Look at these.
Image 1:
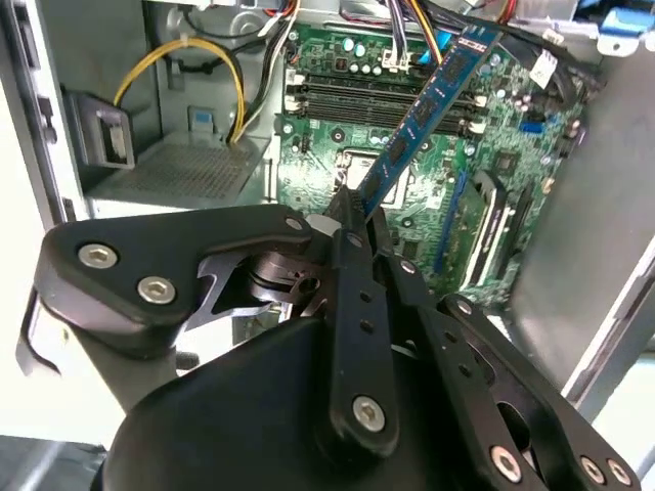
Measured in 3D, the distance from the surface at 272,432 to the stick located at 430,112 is 12.5 centimetres.
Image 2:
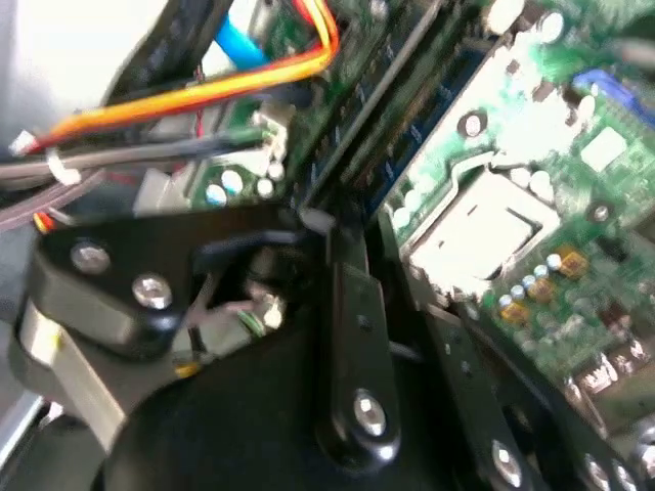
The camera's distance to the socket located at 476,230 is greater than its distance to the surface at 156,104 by 7.7 centimetres.
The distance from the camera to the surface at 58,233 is 7.3 centimetres.
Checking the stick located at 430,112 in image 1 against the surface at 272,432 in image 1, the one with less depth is the surface at 272,432 in image 1.
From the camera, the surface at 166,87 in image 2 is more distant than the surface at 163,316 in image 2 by 2.9 centimetres.
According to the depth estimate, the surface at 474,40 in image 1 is 14.3 centimetres from the camera.
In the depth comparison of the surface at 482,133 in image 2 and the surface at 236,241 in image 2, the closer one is the surface at 236,241 in image 2.
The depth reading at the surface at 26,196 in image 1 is 20.9 centimetres.
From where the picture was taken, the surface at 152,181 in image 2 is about 17.5 centimetres away.
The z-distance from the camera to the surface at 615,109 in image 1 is 28.9 centimetres.
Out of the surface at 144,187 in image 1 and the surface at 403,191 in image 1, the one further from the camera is the surface at 403,191 in image 1.
